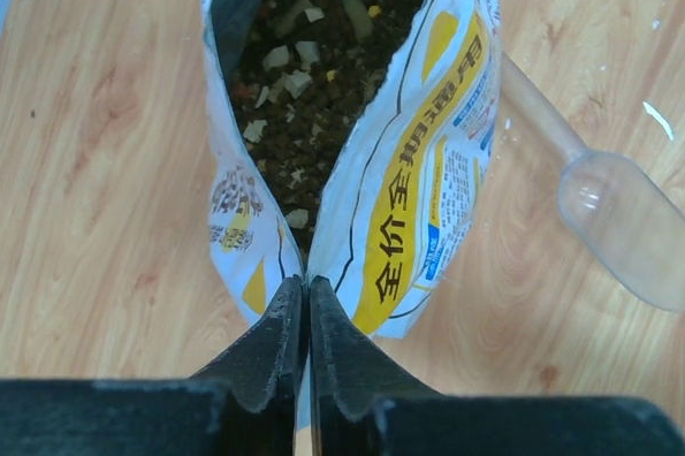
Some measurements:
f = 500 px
In this image, is the bag at column 411, row 164 less than 5 centimeters from the tips of the fingers? Return a boolean.
false
